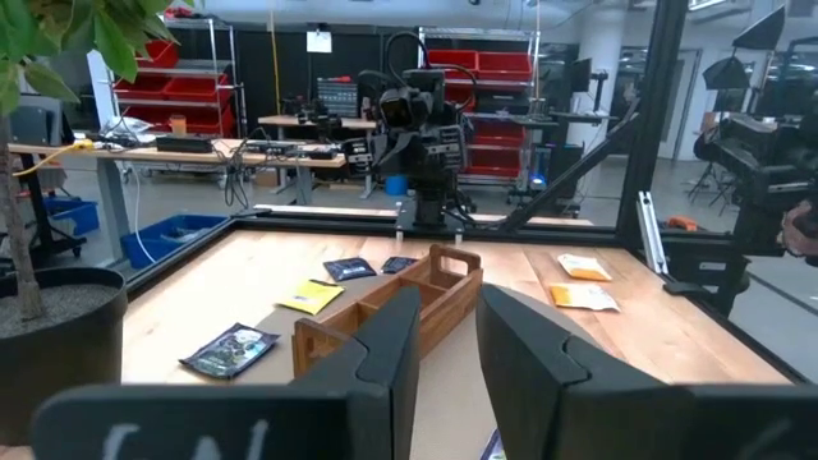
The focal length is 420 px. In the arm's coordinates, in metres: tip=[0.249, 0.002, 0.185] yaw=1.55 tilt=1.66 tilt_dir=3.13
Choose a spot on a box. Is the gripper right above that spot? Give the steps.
Box: pixel (445, 311)
Where the gripper would land: below the image
Error right in the image ≈ 0.033 m
Error up in the image ≈ 0.311 m
Image right, in the arm's axes = (cos(yaw), sin(yaw)) = (cos(1.55), sin(1.55)) = (0.021, 1.000)
Image up, in the arm's axes = (-sin(yaw), cos(yaw)) = (-1.000, 0.021)
Move = error right × image right + error up × image up = 0.033 × (0.021, 1.000) + 0.311 × (-1.000, 0.021) = (-0.310, 0.040) m
Goal = tip + move = (0.249, 0.002) + (-0.310, 0.040) = (-0.061, 0.042) m
Distance to move = √((-0.310)² + 0.040²) = 0.313 m
Lined up (within 0.02 m)? 0.313 ≥ 0.02, so no
